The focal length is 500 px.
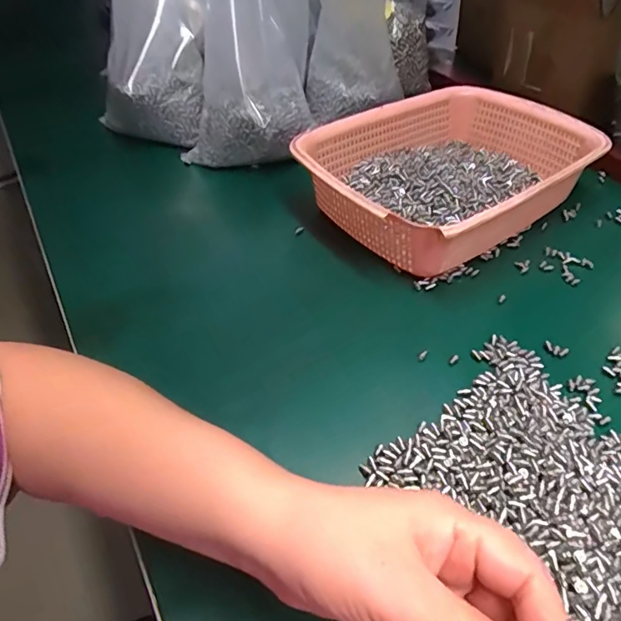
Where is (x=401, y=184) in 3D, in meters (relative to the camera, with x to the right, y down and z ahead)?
(0.096, -0.133, 0.512)

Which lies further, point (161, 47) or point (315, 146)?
point (161, 47)

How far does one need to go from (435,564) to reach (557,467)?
0.15 m

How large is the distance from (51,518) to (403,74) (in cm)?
70.7

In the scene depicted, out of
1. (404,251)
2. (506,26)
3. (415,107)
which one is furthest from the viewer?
(506,26)

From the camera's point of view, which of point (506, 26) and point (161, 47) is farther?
point (506, 26)

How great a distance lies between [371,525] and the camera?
7.49 inches

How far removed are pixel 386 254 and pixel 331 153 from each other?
0.14 m

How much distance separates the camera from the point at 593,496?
0.932ft

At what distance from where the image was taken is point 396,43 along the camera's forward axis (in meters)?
0.66

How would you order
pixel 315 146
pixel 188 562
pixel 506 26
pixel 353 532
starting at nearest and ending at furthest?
pixel 353 532 < pixel 188 562 < pixel 315 146 < pixel 506 26

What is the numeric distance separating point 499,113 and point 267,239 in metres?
0.32

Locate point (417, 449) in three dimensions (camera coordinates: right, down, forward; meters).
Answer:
(0.072, 0.092, 0.325)

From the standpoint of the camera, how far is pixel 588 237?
49.2 cm

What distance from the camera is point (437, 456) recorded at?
31.9 cm

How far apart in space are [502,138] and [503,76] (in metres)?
0.18

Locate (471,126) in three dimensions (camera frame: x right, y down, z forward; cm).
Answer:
(20.4, -23.2, 60.8)

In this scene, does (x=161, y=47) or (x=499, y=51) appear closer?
(x=161, y=47)

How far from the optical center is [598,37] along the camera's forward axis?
1.857 feet

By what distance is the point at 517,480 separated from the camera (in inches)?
11.55

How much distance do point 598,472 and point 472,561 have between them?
0.16 m

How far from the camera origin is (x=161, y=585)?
0.913ft

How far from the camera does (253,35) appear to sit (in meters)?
0.51
